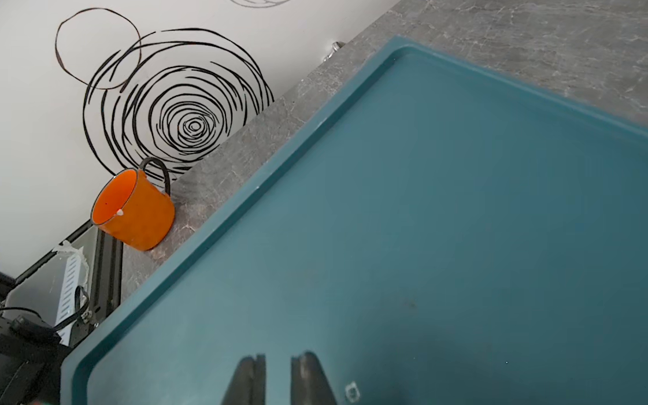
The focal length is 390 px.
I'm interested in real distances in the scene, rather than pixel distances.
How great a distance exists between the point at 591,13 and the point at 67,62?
659 mm

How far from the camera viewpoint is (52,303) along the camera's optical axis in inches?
23.87

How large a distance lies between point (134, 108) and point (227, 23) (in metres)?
0.200

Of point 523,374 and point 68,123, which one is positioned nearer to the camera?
point 523,374

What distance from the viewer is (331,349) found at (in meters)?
0.117

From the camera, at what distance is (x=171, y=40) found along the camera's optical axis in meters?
0.548

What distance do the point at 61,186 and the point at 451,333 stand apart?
71.7 centimetres

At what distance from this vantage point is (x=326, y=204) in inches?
5.71

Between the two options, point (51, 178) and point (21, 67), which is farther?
point (51, 178)

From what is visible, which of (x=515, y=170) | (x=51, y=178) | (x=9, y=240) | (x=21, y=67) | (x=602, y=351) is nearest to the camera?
(x=602, y=351)

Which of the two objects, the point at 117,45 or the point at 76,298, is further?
the point at 76,298

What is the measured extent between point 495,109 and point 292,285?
0.290 feet

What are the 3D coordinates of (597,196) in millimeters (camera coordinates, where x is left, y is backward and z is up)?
(-71, -112, 3)

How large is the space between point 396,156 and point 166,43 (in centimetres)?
53.1

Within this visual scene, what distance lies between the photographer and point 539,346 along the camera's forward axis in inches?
3.93

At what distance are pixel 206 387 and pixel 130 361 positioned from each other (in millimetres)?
42

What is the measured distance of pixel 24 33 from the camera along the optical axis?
0.469 meters

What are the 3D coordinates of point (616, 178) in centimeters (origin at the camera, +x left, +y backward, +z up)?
(-7.6, -11.2, 0.7)

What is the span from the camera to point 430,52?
6.26 inches

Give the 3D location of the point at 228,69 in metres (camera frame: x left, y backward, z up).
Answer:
(0.161, -0.609, 0.207)

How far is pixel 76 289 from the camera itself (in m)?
0.582

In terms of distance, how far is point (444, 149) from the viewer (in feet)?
0.448

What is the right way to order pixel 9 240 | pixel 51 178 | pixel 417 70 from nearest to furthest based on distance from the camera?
pixel 417 70 < pixel 51 178 < pixel 9 240
